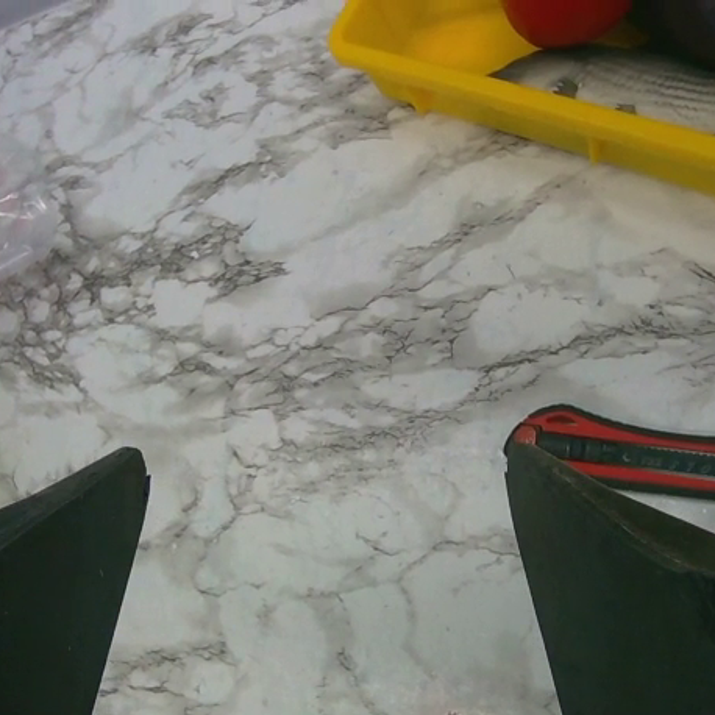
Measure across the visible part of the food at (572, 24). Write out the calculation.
Physical span ≈ 5.4 cm
Edges: (512, 24), (615, 24)
Span in the image = 615 - 512 = 103 px
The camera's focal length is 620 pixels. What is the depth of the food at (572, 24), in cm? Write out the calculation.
Depth = focal length · physical span / span in the image = 620 · 5.4 / 103 = 32.5 cm
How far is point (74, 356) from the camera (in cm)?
51.9
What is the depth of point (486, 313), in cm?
37.8
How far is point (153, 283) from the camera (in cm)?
50.0
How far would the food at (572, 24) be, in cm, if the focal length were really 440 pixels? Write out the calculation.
Depth = focal length · physical span / span in the image = 440 · 5.4 / 103 = 23.1 cm
